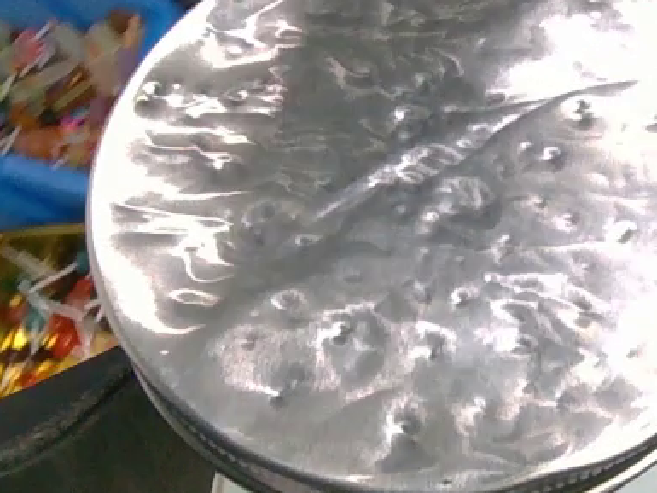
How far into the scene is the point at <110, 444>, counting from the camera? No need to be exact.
9 cm
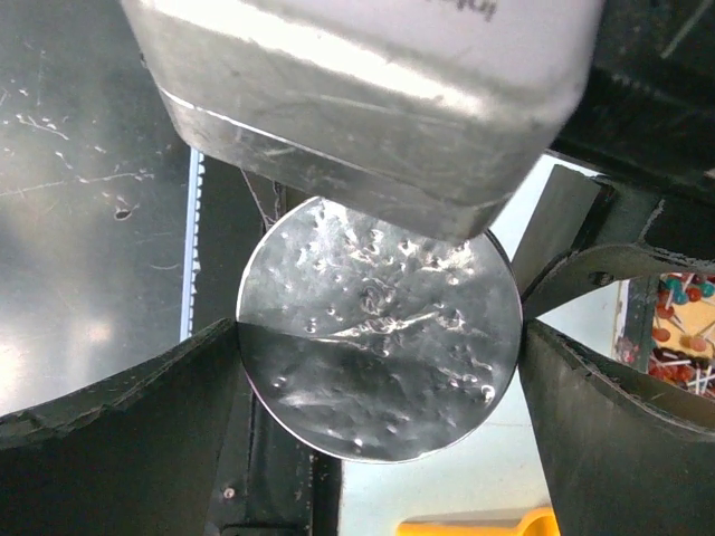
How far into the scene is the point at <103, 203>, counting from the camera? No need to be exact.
44 cm
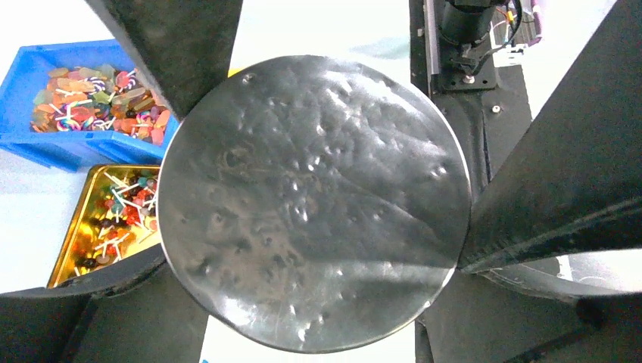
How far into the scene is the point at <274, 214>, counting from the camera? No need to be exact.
8 cm
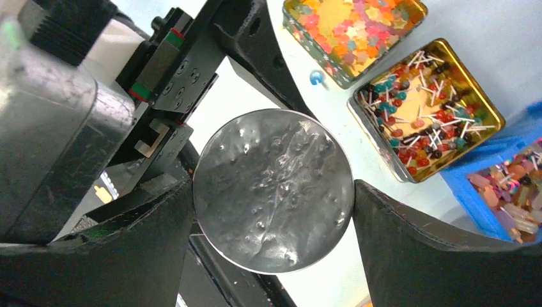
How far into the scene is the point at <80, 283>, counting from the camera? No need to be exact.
6 cm
